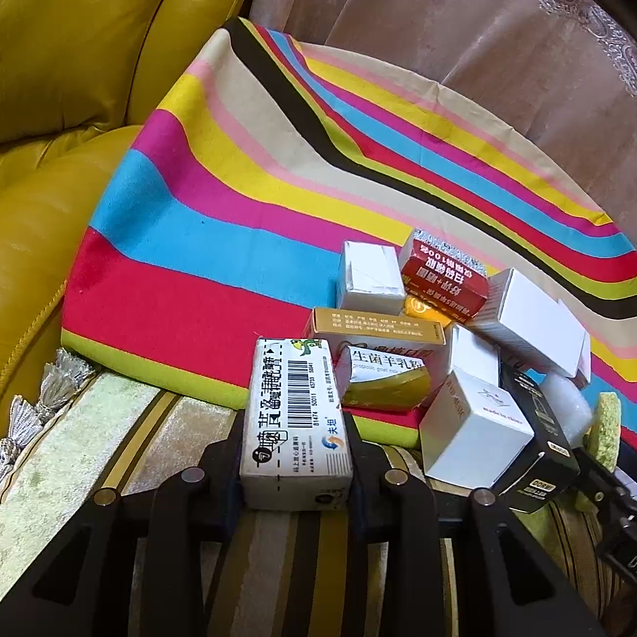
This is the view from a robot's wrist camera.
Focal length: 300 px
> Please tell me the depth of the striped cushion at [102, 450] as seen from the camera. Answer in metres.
approximately 0.103 metres
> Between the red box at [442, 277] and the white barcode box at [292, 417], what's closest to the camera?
the white barcode box
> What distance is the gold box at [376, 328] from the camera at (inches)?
approximately 6.0 inches
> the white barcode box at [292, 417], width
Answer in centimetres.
approximately 3.3 centimetres
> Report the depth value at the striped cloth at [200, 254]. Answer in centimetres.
approximately 19.5 centimetres
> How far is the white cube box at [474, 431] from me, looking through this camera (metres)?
approximately 0.105 metres
